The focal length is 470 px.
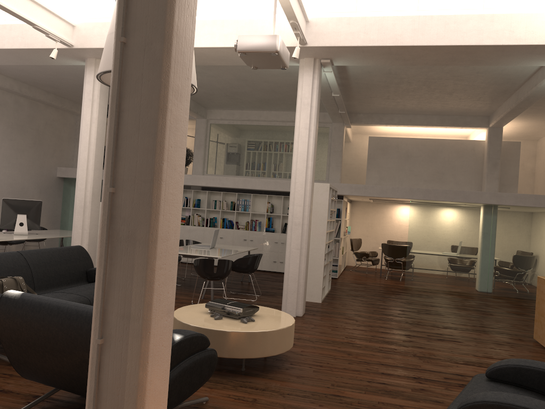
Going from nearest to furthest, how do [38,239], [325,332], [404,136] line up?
[325,332] < [38,239] < [404,136]

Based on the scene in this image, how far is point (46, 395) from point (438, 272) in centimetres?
1195

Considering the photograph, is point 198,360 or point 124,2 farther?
point 198,360

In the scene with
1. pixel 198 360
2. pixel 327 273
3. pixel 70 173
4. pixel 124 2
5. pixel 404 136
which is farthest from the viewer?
pixel 404 136

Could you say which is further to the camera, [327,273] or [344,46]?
[327,273]

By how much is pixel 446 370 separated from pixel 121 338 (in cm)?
504

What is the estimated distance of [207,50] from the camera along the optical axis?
915 cm

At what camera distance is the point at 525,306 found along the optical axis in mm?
12222

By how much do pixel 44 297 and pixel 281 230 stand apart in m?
11.6

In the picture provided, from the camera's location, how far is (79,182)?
33.4 feet

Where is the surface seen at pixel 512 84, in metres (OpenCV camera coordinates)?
(5.58, -2.79, 10.97)

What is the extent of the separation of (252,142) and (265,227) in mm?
3018

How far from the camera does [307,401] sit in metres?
5.05

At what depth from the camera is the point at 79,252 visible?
830 cm

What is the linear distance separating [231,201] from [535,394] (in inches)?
496

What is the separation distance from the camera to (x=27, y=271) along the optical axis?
6941 mm

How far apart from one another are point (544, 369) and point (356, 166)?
15.4 meters

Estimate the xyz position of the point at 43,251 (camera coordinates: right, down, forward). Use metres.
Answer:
(-3.66, 0.74, 7.55)

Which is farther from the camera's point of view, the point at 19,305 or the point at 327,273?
the point at 327,273

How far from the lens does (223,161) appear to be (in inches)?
647

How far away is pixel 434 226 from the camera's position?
46.5 feet

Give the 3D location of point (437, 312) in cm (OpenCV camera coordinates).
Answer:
(368, 241, 1050)

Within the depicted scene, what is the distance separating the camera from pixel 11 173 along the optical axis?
1467 cm
